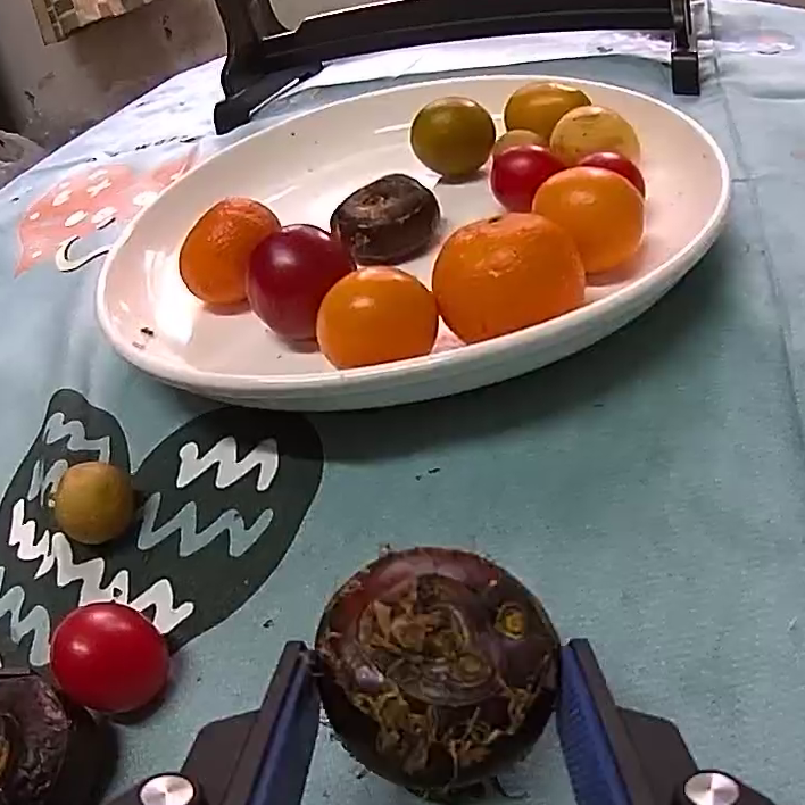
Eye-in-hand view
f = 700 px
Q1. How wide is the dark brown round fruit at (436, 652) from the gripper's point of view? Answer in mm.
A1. I'd put it at 40 millimetres.

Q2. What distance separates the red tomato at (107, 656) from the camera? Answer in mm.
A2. About 151 millimetres from the camera.

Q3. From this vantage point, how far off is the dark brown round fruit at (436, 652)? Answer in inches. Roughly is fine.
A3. It's 4 inches away.

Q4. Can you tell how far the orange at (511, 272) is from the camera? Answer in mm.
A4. 188 millimetres from the camera.

